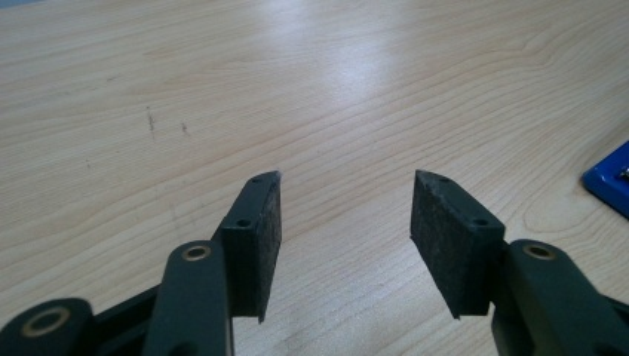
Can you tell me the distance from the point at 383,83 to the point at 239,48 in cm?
13.6

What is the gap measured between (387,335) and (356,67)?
20.7 cm

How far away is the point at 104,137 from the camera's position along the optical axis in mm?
223

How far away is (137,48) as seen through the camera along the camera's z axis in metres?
0.297

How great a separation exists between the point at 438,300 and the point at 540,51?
25.4 centimetres

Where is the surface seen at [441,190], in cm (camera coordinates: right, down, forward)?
(3.5, 0.3, 8.9)

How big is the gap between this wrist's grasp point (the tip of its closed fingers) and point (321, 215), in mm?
67

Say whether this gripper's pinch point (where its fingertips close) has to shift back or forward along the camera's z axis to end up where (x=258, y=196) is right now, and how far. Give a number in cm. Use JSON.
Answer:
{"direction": "back", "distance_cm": 2.6}

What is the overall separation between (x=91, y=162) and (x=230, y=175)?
95mm

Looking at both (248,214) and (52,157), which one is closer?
(248,214)

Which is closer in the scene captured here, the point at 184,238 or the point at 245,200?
the point at 245,200

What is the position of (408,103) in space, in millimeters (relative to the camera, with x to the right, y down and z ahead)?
(69, -56, 238)

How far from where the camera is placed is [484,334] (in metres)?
0.139

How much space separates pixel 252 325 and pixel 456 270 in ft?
0.328

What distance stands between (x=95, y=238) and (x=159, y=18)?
10.17 inches

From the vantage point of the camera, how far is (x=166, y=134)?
22.4cm

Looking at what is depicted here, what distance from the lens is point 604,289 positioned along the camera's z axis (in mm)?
149

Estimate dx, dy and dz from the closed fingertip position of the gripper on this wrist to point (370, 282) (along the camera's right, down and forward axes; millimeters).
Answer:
(17, 43, 41)

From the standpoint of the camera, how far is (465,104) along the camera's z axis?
236 millimetres

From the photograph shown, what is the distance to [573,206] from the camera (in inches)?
7.02

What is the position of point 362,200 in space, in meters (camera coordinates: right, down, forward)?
(0.027, 0.013, 0.184)

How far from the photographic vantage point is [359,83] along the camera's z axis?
0.835ft

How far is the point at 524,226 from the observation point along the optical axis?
17.2 centimetres

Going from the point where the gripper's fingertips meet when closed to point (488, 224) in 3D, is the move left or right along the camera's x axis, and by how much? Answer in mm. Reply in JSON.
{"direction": "right", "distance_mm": 29}

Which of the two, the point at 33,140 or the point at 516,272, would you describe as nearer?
the point at 516,272

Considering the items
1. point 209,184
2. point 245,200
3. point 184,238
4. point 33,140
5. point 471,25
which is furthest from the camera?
point 471,25

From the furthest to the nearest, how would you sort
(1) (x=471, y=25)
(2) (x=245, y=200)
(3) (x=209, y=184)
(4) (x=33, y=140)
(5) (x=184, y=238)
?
1. (1) (x=471, y=25)
2. (4) (x=33, y=140)
3. (3) (x=209, y=184)
4. (5) (x=184, y=238)
5. (2) (x=245, y=200)
